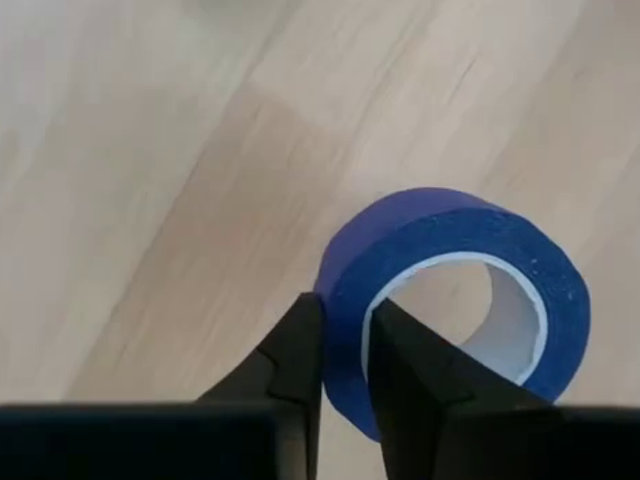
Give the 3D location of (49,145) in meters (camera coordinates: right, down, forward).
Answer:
(-0.090, -0.031, 0.144)

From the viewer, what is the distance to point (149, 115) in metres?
0.147

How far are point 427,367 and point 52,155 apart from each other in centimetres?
13.8

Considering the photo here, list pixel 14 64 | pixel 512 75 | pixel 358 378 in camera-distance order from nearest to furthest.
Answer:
pixel 358 378 < pixel 14 64 < pixel 512 75

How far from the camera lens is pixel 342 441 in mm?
171

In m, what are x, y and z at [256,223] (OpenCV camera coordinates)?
(-0.022, -0.006, 0.156)

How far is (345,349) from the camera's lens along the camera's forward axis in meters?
0.098

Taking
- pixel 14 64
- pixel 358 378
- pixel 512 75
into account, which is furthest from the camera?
pixel 512 75

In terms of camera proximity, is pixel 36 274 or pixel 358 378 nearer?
pixel 358 378

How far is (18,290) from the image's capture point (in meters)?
0.148

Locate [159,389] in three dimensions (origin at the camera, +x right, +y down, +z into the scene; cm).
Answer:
(-5.8, 5.4, 15.8)

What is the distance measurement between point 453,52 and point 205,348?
0.138m

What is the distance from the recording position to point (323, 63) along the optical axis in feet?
0.502

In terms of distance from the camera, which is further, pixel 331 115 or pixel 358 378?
pixel 331 115

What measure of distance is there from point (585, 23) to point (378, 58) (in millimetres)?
79

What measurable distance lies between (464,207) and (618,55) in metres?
0.122

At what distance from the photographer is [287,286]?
0.526ft

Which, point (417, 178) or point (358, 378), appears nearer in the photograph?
point (358, 378)

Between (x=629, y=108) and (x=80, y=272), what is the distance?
0.689ft

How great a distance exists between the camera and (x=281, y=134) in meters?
0.154

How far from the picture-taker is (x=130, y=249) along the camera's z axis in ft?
0.496

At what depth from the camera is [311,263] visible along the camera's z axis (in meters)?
0.160

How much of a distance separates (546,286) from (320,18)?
11.1 centimetres
